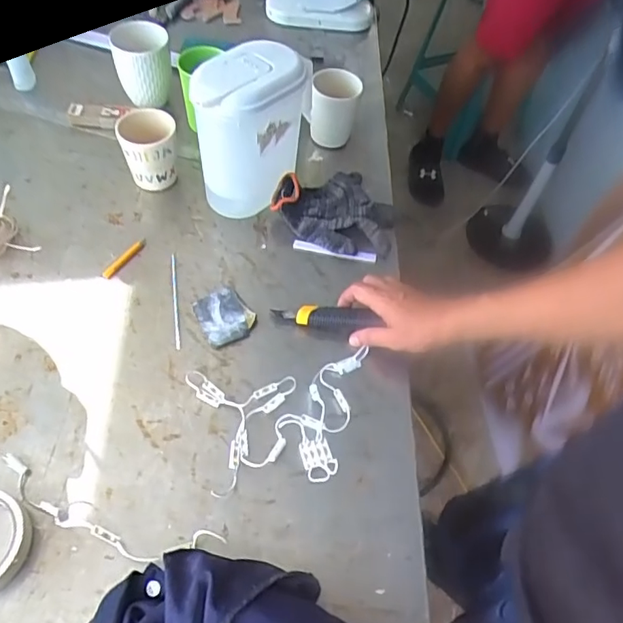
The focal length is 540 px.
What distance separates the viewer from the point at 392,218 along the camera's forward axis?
76.9 cm

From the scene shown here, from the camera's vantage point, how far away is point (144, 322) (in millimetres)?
640

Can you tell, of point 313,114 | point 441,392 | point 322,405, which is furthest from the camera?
point 441,392

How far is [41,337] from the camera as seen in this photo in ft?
2.032

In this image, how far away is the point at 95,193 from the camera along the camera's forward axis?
76.0cm

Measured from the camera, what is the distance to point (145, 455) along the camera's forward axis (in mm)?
545

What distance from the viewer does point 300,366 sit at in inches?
24.06

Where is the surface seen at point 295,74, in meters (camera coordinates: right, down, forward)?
(-0.019, -0.276, 0.629)

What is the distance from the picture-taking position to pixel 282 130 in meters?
0.667

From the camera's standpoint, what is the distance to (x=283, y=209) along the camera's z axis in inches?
28.49

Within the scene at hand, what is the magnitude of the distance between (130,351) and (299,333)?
0.194 metres

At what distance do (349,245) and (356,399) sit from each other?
0.733 feet

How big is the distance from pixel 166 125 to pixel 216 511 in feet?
1.685

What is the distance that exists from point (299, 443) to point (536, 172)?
1.261 m

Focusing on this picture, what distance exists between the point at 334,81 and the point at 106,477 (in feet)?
1.992

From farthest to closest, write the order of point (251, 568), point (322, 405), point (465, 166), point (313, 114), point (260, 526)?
point (465, 166) > point (313, 114) > point (322, 405) > point (260, 526) > point (251, 568)

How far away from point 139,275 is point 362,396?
0.317 m

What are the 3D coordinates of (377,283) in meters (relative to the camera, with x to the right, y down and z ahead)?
(0.076, -0.032, 0.622)

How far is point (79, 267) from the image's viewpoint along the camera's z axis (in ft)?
2.230

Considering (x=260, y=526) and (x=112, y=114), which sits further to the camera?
(x=112, y=114)

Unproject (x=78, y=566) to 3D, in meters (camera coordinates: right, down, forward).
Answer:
(-0.210, 0.229, 0.487)

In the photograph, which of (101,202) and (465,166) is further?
(465,166)

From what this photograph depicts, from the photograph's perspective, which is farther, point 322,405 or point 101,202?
point 101,202
